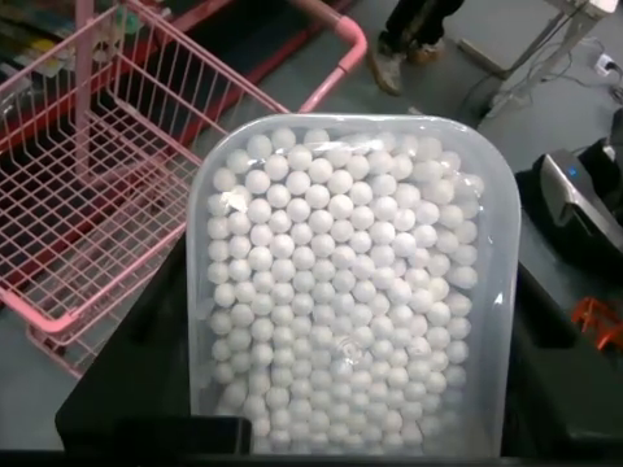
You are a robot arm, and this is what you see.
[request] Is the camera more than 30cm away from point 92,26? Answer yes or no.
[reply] Yes.
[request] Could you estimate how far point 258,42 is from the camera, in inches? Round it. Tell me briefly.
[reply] Relative to the camera, point 258,42 sits at a depth of 65in.
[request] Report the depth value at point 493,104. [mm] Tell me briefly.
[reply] Point 493,104 appears at a camera distance of 2115mm.
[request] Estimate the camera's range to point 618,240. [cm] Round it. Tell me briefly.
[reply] From the lens, point 618,240 is about 165cm away.
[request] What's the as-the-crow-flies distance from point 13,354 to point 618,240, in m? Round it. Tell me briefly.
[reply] The direct distance between point 13,354 and point 618,240 works out to 2.03m.
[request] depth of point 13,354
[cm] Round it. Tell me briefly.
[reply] Measured from the camera, point 13,354 is 108cm away.
